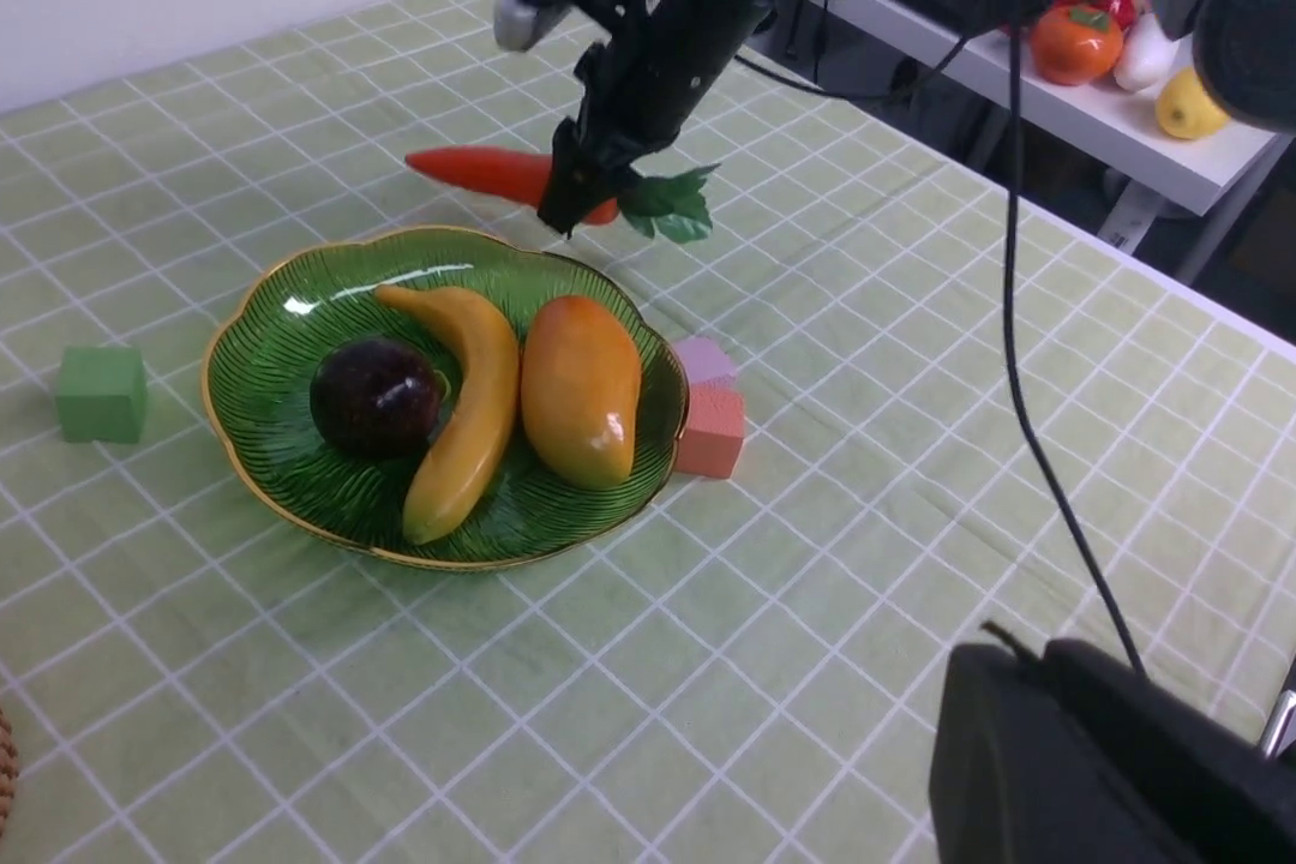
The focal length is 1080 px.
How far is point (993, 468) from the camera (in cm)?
63.0
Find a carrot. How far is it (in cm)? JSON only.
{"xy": [498, 172], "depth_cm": 65.8}
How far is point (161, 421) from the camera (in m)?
0.541
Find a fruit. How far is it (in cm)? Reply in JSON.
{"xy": [579, 394], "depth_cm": 52.7}
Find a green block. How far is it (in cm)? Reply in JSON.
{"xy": [99, 388], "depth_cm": 50.8}
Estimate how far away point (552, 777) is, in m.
0.450
